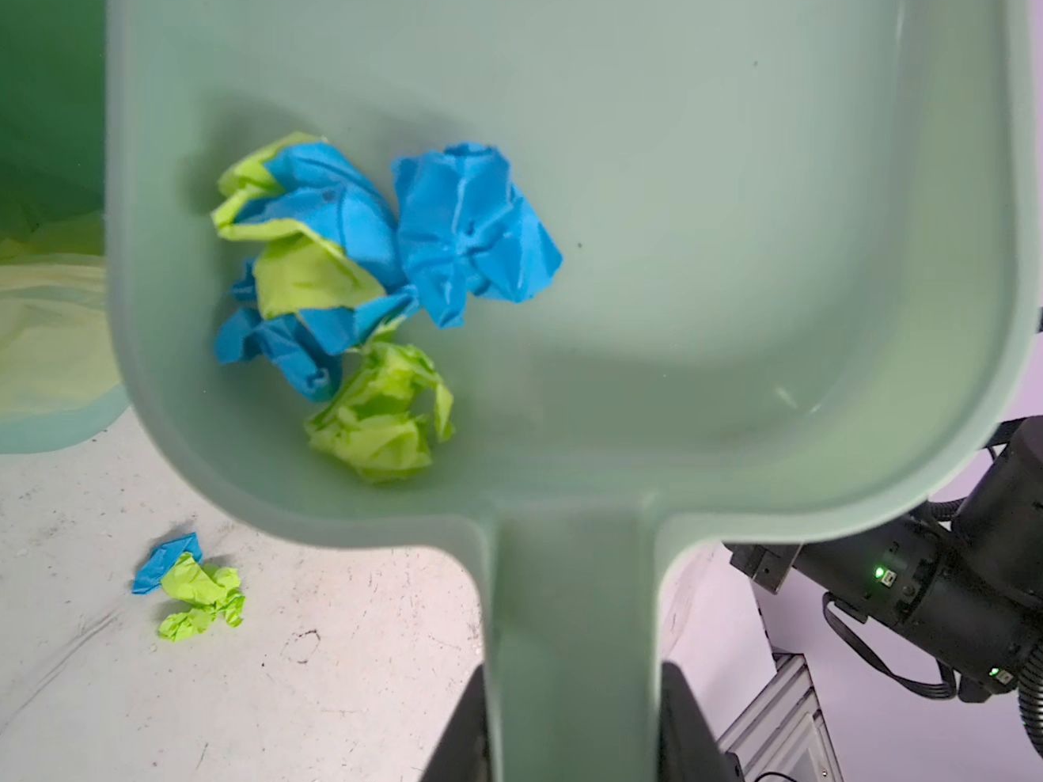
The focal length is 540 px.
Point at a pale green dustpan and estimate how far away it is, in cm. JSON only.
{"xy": [655, 171], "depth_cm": 10.6}
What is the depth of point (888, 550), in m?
0.270
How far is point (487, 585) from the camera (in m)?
0.076
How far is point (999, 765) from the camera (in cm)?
63.3
